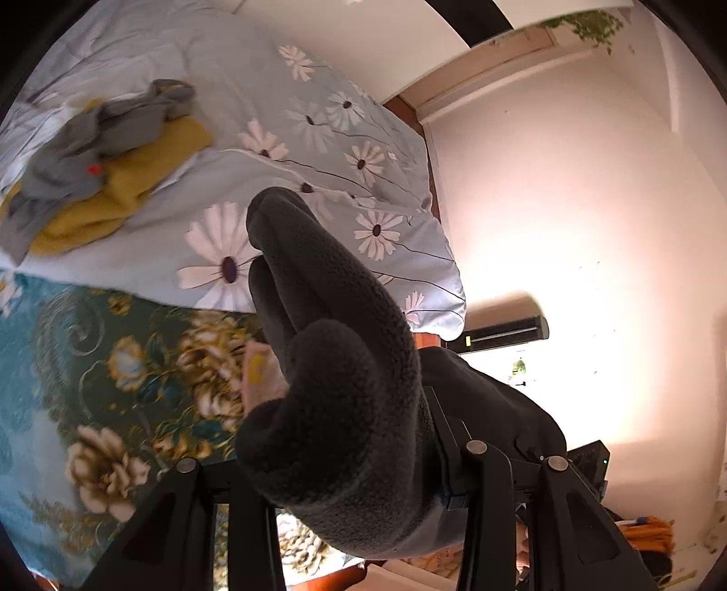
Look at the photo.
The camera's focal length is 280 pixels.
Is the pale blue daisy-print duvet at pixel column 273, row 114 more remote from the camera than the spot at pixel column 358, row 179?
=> no
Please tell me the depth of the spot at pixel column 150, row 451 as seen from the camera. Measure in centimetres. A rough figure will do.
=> 30 cm
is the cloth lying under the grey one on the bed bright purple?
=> No, it's mustard yellow.
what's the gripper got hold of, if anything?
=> A dark grey fuzzy fabric item
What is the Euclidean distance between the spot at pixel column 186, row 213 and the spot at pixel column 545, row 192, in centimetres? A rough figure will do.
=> 206 cm
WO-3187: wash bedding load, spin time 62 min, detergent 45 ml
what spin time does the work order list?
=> The spin time listed is 62 min.
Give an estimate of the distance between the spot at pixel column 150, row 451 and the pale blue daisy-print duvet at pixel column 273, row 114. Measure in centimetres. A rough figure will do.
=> 83 cm
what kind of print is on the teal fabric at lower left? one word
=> Floral
